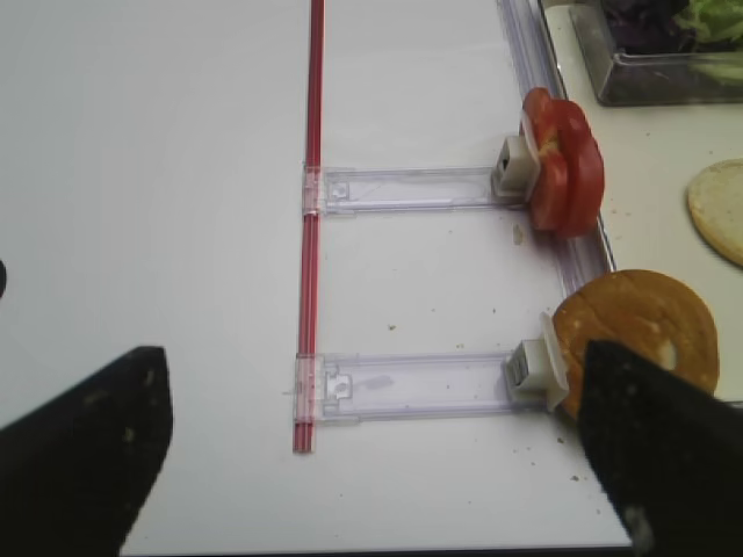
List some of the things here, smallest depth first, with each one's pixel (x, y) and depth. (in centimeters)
brown bun: [656, 316]; 27.5 cm
red plastic strip: [304, 425]; 31.7 cm
red tomato slice: [582, 154]; 32.8 cm
red tomato slice: [548, 202]; 33.5 cm
flat round bread: [715, 195]; 39.1 cm
white cutting board: [651, 154]; 41.0 cm
clear plastic container: [619, 78]; 41.2 cm
purple lettuce: [636, 27]; 43.6 cm

